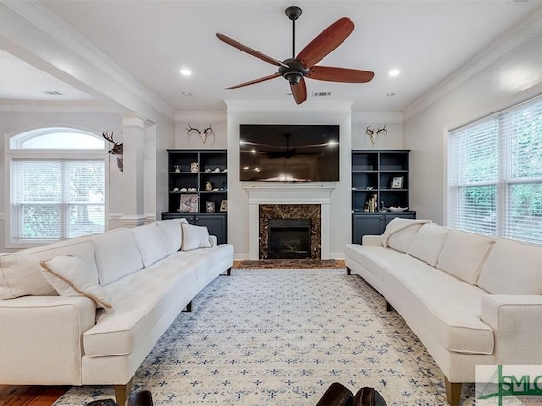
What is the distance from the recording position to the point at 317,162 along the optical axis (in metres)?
5.07

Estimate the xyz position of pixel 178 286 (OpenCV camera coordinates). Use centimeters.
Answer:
(-79, 72, 237)

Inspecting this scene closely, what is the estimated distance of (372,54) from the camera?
10.8 ft

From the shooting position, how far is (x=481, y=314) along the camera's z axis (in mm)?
1653

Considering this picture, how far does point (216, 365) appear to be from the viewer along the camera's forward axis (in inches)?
74.7

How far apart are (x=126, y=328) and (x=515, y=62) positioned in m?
4.18

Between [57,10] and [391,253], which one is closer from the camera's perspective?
[57,10]

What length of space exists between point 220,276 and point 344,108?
3686mm

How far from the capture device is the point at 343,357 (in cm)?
199

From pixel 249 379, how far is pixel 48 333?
1.17 m

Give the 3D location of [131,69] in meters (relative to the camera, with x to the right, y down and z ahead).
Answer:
(-1.86, -1.79, 3.66)

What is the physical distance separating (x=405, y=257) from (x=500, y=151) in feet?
5.46

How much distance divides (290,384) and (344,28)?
2.45 meters

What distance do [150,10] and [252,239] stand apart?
143 inches

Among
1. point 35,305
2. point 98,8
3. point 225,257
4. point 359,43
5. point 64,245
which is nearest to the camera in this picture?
point 35,305

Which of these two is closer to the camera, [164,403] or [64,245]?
[164,403]

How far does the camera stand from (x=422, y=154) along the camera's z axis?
196 inches

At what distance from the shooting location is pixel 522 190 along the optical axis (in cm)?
296

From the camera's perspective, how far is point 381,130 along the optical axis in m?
5.70

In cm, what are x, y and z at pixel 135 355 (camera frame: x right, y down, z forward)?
(-78, 87, 157)

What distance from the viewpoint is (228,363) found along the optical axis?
6.29 ft

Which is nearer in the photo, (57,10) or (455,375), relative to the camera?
(455,375)

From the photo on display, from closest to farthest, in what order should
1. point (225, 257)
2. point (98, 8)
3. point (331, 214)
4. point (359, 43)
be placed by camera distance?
point (98, 8), point (359, 43), point (225, 257), point (331, 214)
